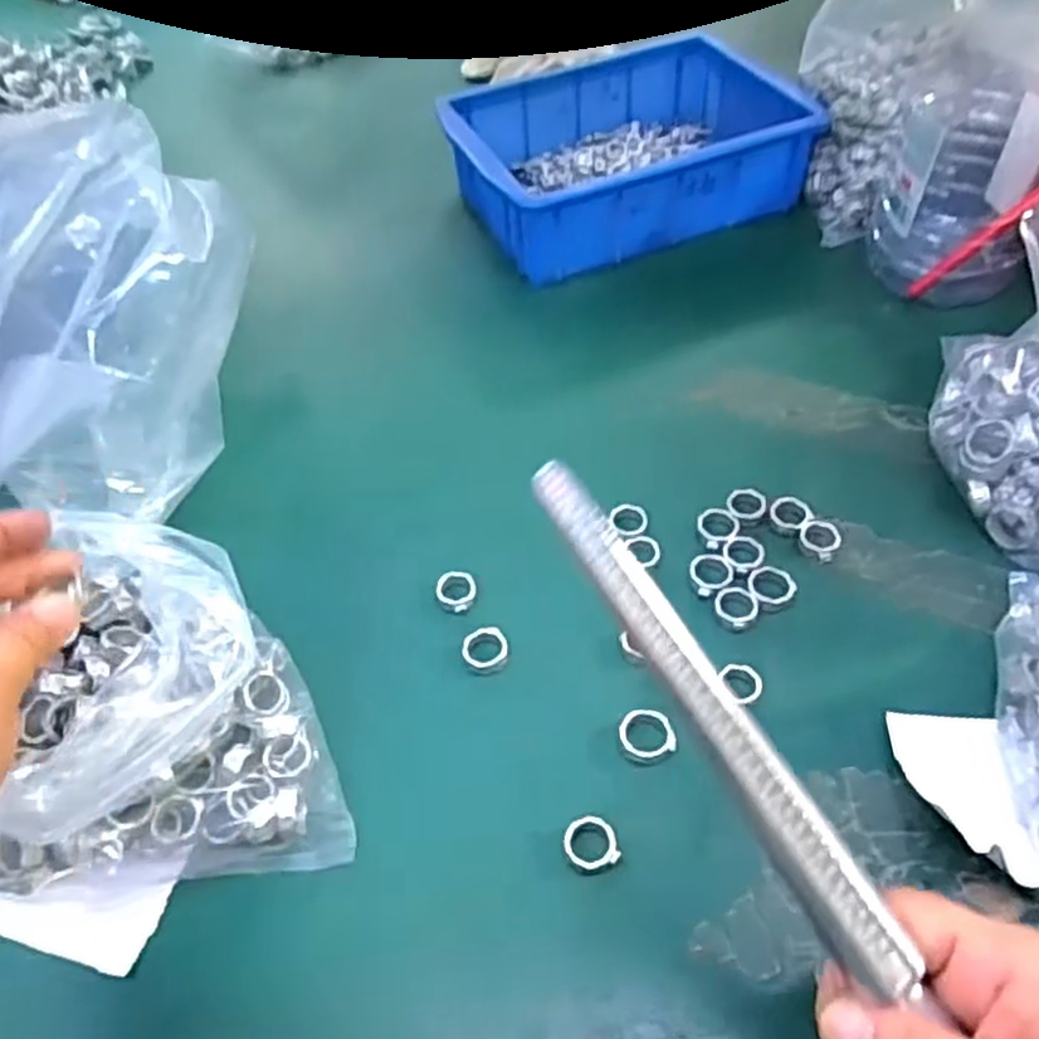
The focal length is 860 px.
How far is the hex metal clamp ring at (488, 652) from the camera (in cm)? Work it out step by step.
Edge pixels: (460, 650), (510, 650)
Actual size ≈ 2.4 cm
Size in the image = 510 - 460 = 50 px
Distance from the camera = focal length × actual size / size in the image = 860 × 2.4 / 50 = 41.3 cm
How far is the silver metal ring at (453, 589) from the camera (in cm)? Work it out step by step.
Edge pixels: (434, 592), (477, 592)
Actual size ≈ 2.2 cm
Size in the image = 477 - 434 = 43 px
Distance from the camera = focal length × actual size / size in the image = 860 × 2.2 / 43 = 44.0 cm
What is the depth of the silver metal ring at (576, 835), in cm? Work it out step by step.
Edge pixels: (561, 845), (619, 845)
Actual size ≈ 2.4 cm
Size in the image = 619 - 561 = 58 px
Distance from the camera = focal length × actual size / size in the image = 860 × 2.4 / 58 = 35.6 cm
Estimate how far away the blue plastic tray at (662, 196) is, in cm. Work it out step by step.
Edge pixels: (463, 201), (816, 99)
Actual size ≈ 27.9 cm
Size in the image = √((816 - 463)² + (201 - 99)²) = 367 px
Distance from the camera = focal length × actual size / size in the image = 860 × 27.9 / 367 = 65.4 cm
